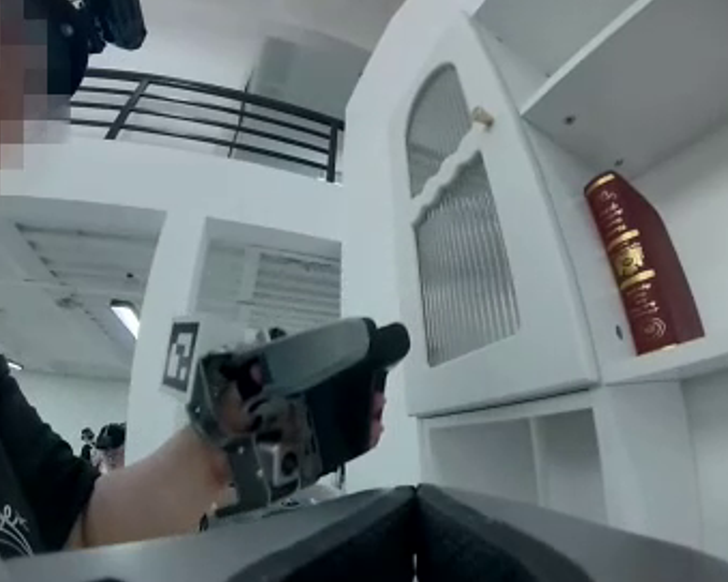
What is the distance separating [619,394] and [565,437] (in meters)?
0.29

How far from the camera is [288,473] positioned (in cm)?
20.7

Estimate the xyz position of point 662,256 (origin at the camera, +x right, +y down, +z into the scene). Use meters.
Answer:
(0.318, -0.047, 0.265)

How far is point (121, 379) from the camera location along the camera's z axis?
4.79m

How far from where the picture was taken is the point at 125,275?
8.729 feet

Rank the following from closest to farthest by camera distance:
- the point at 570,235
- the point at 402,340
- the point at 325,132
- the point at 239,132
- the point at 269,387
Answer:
the point at 269,387
the point at 402,340
the point at 570,235
the point at 239,132
the point at 325,132

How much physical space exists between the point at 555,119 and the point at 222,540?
452 mm

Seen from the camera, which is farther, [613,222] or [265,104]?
[265,104]

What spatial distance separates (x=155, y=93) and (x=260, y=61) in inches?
58.00

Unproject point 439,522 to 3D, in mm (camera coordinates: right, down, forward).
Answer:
(20, 68, 78)

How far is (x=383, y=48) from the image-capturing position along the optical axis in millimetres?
1884

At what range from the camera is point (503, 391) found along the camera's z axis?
0.28 meters

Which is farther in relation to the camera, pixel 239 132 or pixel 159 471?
pixel 239 132

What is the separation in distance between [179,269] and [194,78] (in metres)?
2.11

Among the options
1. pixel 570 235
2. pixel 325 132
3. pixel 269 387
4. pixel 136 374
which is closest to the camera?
pixel 269 387

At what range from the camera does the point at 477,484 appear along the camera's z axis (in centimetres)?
39.9

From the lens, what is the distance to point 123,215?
157.5 cm

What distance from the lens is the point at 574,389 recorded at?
0.22m

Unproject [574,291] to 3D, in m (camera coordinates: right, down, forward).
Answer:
(0.172, -0.004, 0.233)

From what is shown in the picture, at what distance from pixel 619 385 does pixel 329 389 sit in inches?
9.06

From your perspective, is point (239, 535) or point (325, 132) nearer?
point (239, 535)

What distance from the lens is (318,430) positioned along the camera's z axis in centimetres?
22.3

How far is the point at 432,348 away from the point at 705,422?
0.37 metres
